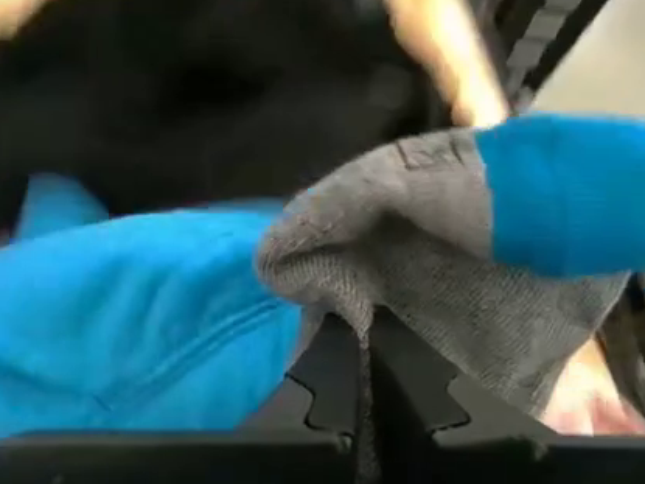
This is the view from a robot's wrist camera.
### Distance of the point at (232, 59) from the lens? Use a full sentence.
Looking through the camera, the point at (232, 59) is about 11.2 inches away.

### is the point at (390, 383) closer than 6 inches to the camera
Yes.

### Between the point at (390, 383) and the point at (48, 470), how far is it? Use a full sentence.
The segment joining the point at (48, 470) and the point at (390, 383) has a length of 2.0 inches.

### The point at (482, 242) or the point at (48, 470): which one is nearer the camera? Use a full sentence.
In this photo, of the point at (482, 242) and the point at (48, 470), the one closer to the camera is the point at (48, 470).

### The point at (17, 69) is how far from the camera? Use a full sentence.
The point at (17, 69) lies at roughly 11.2 inches from the camera.

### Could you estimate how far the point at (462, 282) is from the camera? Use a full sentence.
From the viewpoint of this photo, the point at (462, 282) is 4.1 inches away.

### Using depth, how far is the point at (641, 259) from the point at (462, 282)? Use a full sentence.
The distance separating the point at (641, 259) and the point at (462, 282) is roughly 1.3 inches.

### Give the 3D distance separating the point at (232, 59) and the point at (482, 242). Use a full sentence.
The estimated distance from the point at (482, 242) to the point at (232, 59) is 9.1 inches.

